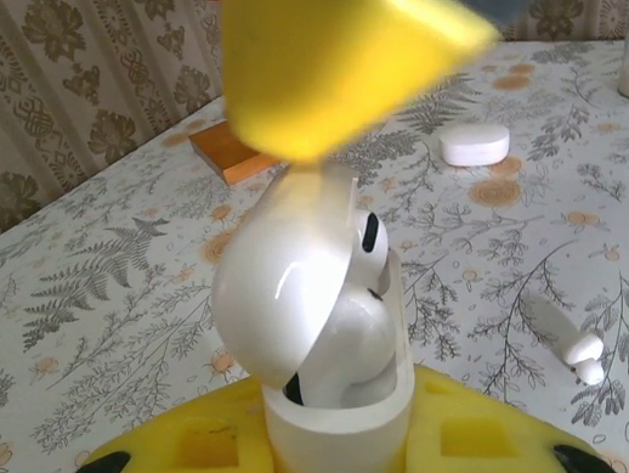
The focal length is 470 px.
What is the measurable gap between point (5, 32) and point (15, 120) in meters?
0.089

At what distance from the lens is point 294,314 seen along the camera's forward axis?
0.180ft

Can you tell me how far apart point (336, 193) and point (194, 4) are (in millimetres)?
688

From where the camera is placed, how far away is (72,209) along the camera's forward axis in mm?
514

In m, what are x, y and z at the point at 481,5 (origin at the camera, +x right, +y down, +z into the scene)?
(0.020, -0.028, 0.056)

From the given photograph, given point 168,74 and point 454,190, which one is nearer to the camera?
point 454,190

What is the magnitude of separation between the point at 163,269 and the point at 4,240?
0.224 meters

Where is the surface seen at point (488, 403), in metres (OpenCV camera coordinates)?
(0.027, 0.026, 0.072)

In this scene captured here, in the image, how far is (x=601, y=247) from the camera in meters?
0.299

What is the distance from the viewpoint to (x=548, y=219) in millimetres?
332

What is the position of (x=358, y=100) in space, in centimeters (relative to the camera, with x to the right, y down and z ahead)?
(0.6, -1.9, 6.5)

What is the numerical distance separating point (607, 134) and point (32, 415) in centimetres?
48.6

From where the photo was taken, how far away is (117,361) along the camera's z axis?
1.053ft

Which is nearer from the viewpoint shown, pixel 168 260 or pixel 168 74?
pixel 168 260

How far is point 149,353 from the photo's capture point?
0.321m

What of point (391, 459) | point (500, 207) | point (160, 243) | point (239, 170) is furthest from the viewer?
point (239, 170)

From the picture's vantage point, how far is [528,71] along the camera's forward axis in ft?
1.759

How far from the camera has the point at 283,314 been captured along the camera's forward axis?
0.055 metres

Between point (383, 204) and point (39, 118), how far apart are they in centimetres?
40.0

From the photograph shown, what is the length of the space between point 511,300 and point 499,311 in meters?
0.012

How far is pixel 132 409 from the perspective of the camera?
288mm

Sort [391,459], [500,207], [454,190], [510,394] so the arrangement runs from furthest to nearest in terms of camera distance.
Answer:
1. [454,190]
2. [500,207]
3. [510,394]
4. [391,459]

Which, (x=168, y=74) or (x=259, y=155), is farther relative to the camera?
(x=168, y=74)
